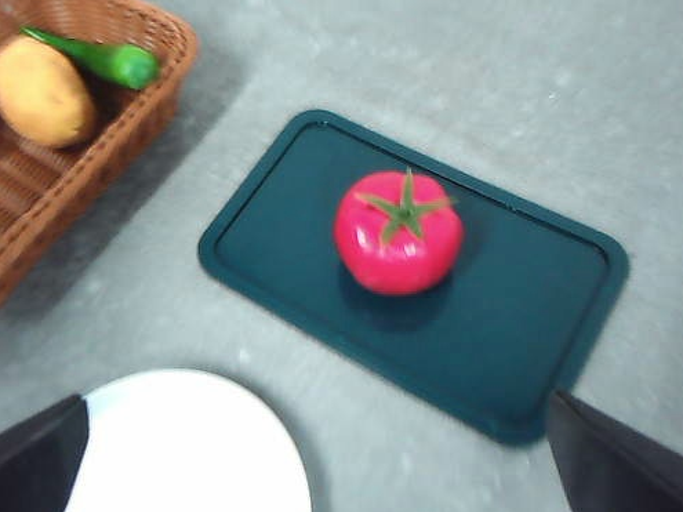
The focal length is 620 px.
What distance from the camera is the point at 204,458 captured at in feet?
1.258

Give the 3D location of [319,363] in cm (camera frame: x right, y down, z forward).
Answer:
(-1.5, 7.1, 41.0)

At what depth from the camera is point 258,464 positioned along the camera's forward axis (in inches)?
14.94

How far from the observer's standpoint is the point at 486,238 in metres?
0.438

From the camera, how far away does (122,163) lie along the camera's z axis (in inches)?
18.38

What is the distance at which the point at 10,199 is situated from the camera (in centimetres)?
46.6

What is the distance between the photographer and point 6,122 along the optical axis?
0.490m

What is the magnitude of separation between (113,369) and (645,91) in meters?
0.442

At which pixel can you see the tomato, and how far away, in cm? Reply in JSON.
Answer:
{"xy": [399, 232], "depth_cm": 37.1}

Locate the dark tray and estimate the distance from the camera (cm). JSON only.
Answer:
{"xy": [541, 308], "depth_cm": 41.4}

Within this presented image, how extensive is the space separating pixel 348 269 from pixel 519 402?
0.458 ft

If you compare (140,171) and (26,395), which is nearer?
(26,395)

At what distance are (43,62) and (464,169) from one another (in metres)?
0.313

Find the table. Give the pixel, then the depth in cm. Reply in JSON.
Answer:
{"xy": [638, 100], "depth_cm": 48.6}

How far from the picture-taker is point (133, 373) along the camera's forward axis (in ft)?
1.356

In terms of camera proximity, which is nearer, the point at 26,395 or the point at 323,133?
the point at 26,395

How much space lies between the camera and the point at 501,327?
1.343 feet

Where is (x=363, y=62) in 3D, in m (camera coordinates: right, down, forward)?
(0.018, -0.160, 0.517)

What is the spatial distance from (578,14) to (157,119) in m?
0.352

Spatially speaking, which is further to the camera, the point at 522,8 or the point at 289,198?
the point at 522,8
